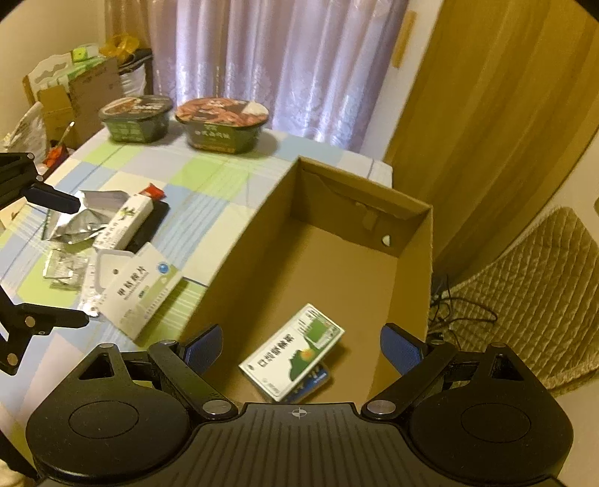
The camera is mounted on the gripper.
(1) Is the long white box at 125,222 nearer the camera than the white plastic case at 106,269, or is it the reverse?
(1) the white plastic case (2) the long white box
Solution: (1)
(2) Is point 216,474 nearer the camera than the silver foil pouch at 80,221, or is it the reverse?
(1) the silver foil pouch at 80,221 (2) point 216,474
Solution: (2)
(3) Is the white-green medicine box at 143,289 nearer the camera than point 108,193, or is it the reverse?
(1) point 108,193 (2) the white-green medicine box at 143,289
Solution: (2)
